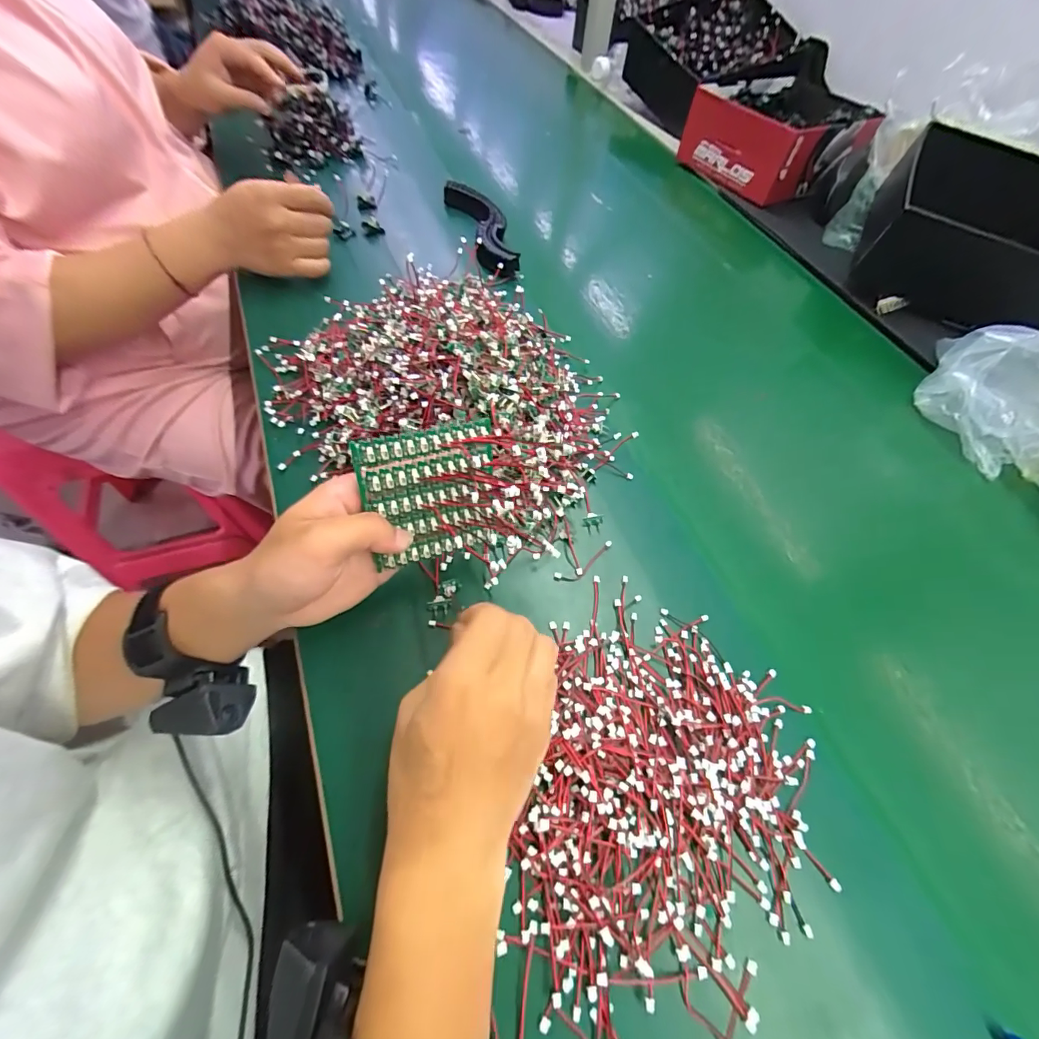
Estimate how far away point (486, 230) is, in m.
0.51
